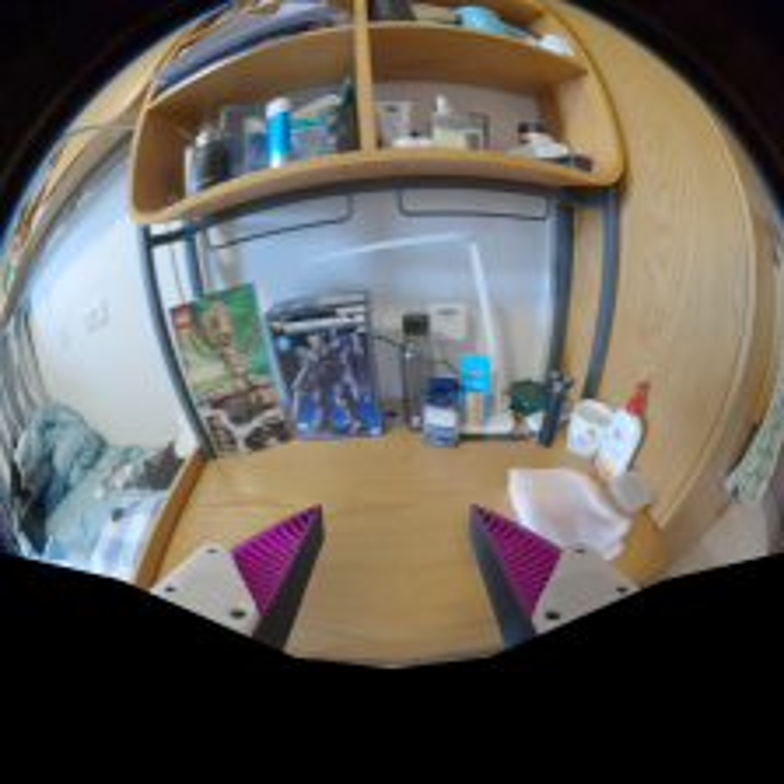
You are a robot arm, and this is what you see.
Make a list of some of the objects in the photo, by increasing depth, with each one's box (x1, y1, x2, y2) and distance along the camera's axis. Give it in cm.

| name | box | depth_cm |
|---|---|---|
| white cloth | [508, 469, 630, 560] | 41.8 |
| white glue bottle | [595, 382, 648, 480] | 42.0 |
| robot model kit box | [172, 284, 290, 455] | 54.5 |
| white mug | [567, 399, 612, 458] | 54.9 |
| robot model kit box | [266, 290, 382, 438] | 56.3 |
| dark transparent water bottle | [399, 312, 434, 430] | 59.7 |
| white desk lamp | [304, 231, 514, 434] | 65.0 |

